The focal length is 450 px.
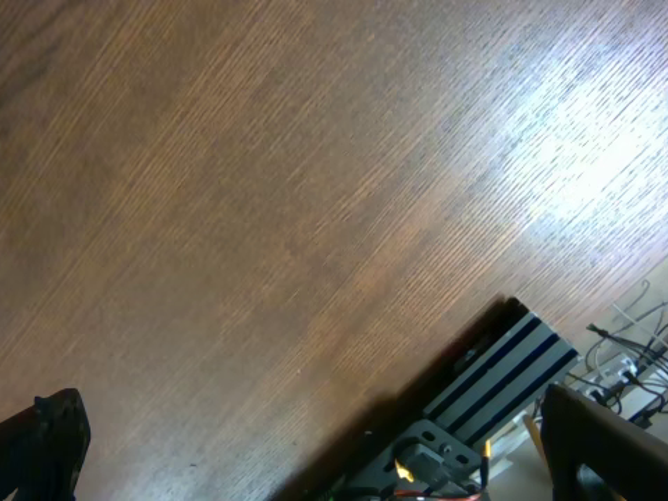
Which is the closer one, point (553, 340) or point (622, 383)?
point (553, 340)

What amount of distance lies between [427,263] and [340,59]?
0.142 m

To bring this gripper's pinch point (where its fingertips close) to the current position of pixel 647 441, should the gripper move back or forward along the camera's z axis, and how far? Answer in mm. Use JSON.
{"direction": "back", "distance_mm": 21}

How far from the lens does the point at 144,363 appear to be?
1.027 ft

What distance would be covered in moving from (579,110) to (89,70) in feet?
0.951

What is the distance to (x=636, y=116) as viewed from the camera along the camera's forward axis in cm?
28.9

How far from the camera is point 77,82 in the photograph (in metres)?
0.245

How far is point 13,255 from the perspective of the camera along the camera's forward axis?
0.276m

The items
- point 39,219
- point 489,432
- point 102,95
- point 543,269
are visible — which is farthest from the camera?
point 489,432

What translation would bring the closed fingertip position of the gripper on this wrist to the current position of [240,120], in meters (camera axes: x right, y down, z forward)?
(-0.049, -0.111, 0.168)

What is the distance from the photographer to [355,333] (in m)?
0.323

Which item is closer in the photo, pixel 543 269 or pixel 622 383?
pixel 543 269

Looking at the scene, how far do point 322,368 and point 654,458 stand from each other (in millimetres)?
273

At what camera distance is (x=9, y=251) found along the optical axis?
0.901 ft

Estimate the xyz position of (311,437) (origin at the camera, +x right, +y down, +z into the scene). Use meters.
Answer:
(-0.018, 0.146, 0.353)

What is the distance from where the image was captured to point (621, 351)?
1360 mm

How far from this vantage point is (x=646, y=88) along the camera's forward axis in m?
0.283

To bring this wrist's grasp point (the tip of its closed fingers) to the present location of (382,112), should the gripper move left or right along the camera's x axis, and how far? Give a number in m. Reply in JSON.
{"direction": "right", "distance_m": 0.035}

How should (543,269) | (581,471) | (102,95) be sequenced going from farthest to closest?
(543,269) → (102,95) → (581,471)

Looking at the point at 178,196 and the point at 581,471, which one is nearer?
the point at 581,471

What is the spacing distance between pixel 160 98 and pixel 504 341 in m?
0.275

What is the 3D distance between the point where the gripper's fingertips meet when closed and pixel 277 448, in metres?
0.288

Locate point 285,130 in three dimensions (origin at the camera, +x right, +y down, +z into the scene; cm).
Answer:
(-2.9, -7.2, 26.7)

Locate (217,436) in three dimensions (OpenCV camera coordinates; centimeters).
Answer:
(-9.0, 14.3, 34.2)

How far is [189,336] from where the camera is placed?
309 millimetres

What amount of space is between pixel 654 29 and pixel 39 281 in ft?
1.337

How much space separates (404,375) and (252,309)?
125mm
